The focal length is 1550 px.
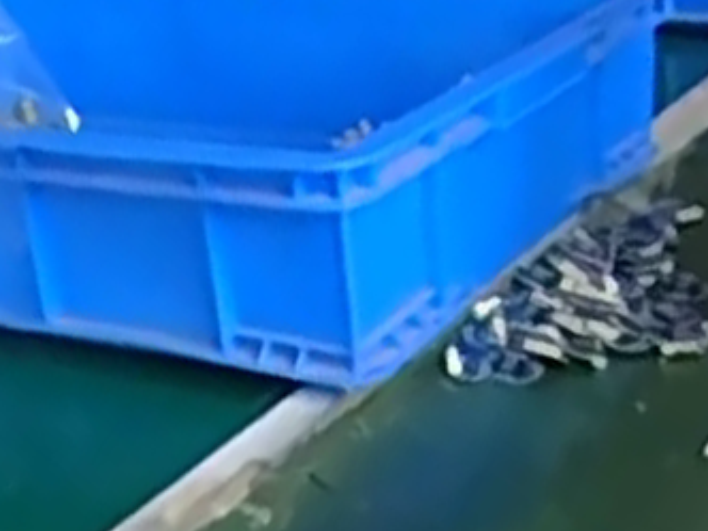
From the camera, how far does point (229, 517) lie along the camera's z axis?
24.95 inches

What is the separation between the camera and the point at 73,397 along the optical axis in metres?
0.854

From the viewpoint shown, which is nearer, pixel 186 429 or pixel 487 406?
pixel 487 406

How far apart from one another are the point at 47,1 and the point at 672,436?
694mm

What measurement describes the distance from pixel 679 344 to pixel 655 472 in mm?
116

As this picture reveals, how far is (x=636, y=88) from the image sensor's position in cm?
100.1

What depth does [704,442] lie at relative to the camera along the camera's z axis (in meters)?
0.700

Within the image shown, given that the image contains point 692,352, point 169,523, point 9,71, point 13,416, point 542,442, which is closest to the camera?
point 169,523

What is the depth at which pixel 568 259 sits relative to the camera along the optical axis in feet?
2.833

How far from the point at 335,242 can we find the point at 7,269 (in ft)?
0.726

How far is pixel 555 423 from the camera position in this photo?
71.1 centimetres

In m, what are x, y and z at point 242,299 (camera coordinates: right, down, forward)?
(-0.055, 0.017, 0.759)

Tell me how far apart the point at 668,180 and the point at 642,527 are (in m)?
0.358

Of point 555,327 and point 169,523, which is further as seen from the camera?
point 555,327

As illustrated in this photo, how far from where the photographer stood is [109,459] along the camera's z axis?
866 millimetres

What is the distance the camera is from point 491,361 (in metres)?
0.771

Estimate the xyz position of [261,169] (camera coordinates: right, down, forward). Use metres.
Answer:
(-0.043, -0.044, 0.713)

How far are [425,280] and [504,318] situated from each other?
5.1 centimetres

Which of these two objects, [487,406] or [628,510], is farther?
[487,406]

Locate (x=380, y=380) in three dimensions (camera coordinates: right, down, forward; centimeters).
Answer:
(1.3, 5.5, 74.7)

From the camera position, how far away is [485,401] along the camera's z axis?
73.8cm

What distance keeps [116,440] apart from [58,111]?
1.033 ft

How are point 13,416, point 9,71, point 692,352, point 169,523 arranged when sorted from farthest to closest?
point 9,71 > point 13,416 > point 692,352 > point 169,523
